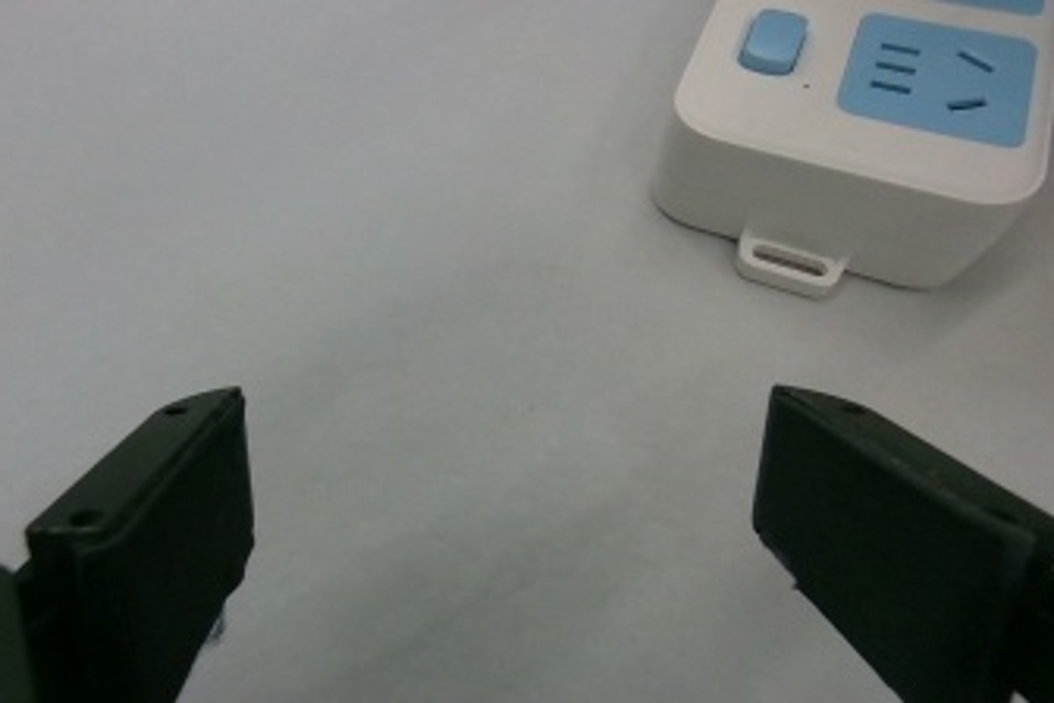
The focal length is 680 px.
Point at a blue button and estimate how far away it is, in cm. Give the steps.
Location: (773, 48)
Endpoints: (747, 32), (797, 49)
Size in the image = √((797 − 747)² + (49 − 32)²) = 53 px
Real size ≈ 1.1 cm
Depth = focal length × real size ÷ size in the image = 680 × 1.1 ÷ 53 = 14.1 cm
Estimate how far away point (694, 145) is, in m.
0.14
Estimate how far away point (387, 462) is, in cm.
14.1
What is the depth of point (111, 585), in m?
0.06
